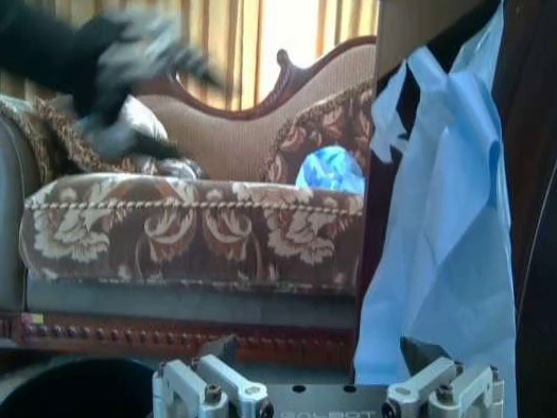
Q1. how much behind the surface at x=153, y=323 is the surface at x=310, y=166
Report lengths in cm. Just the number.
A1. 35.1

